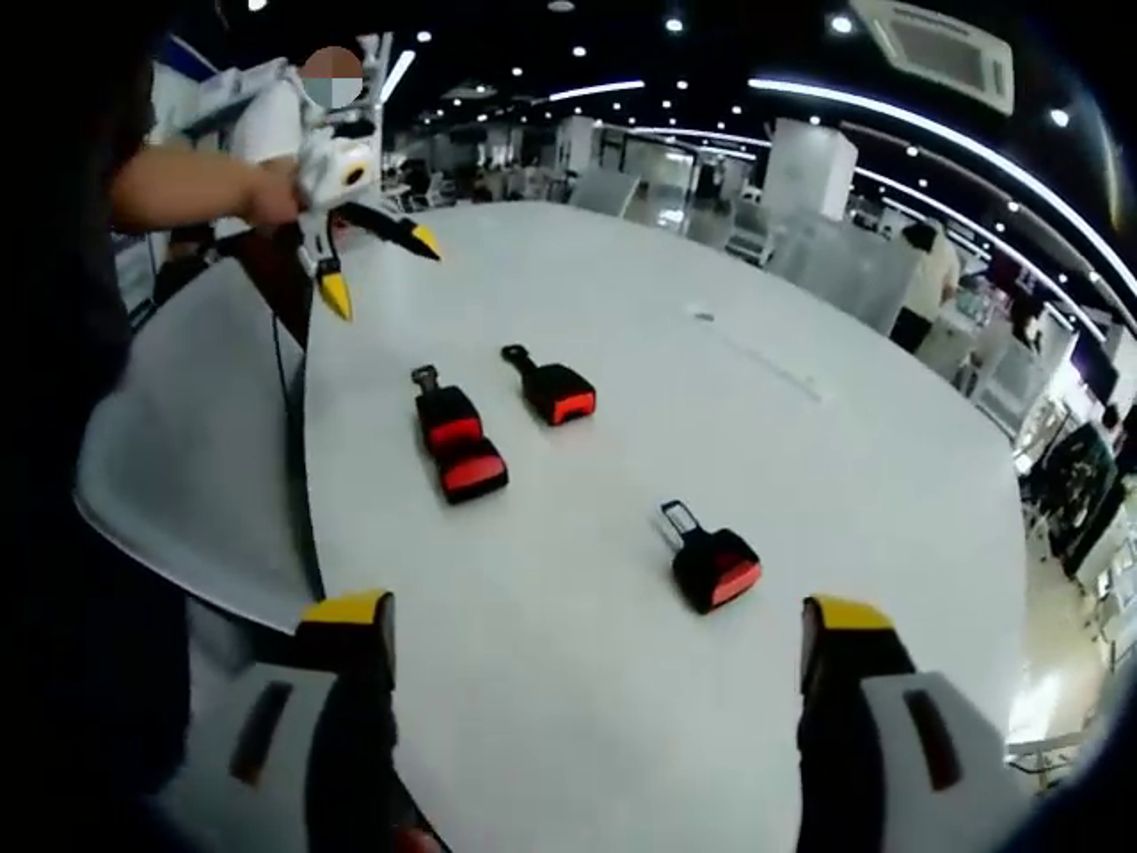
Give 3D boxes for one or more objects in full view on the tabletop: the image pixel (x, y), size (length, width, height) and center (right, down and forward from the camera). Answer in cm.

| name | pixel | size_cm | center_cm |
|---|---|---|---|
| black seat belt buckle | [711, 571] | [8.0, 4.5, 3.3] | [8.6, 8.8, 23.1] |
| black seat belt buckle | [468, 470] | [4.8, 4.1, 3.2] | [-7.4, 3.5, 27.7] |

